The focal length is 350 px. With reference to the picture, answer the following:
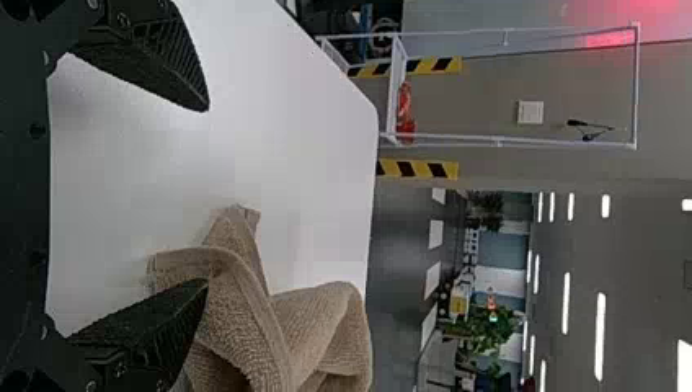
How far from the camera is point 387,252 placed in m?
3.866

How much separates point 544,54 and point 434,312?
692.2cm

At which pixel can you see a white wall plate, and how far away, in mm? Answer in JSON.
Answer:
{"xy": [531, 111], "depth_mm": 1907}

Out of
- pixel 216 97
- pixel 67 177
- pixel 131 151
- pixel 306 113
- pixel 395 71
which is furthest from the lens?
pixel 395 71

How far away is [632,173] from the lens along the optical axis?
1.717m

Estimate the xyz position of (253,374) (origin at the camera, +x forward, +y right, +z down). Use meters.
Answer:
(0.170, -0.045, 0.087)

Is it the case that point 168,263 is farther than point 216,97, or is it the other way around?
point 216,97

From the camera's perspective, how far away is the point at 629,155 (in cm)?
173.2

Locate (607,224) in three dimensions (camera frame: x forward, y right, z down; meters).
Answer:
(5.319, 3.976, 0.457)

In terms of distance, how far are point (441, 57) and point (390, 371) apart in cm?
369.7

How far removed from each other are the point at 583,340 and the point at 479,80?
20.063 ft

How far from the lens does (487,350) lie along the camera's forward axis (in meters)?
8.194

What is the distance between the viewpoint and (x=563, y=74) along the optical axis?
1.877 m

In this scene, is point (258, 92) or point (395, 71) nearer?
point (258, 92)

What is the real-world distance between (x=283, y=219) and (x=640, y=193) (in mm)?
2610

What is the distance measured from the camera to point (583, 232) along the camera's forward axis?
6.514 m

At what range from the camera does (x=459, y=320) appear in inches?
332.73

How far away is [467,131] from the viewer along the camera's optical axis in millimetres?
2048
